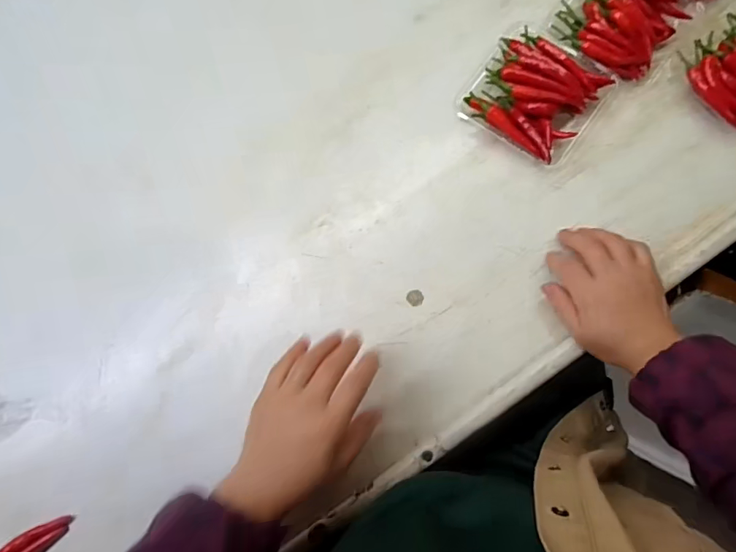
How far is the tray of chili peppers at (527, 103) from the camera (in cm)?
47.6
